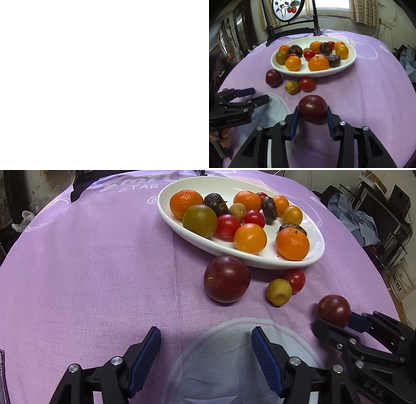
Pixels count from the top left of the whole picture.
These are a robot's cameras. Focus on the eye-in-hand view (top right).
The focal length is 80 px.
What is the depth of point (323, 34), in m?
0.39
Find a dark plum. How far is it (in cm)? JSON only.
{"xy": [312, 108], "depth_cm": 9.7}
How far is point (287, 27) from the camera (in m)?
0.89
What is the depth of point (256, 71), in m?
0.24
